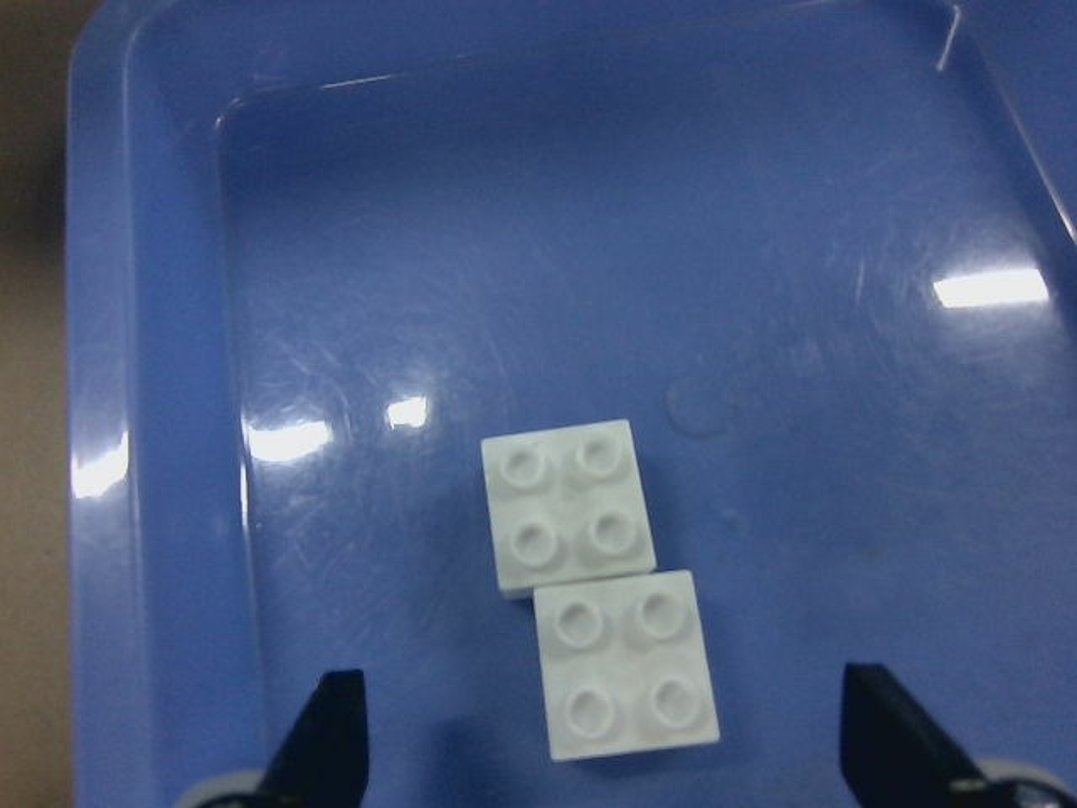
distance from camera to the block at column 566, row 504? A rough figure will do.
6 inches.

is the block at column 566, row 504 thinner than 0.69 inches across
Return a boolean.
False

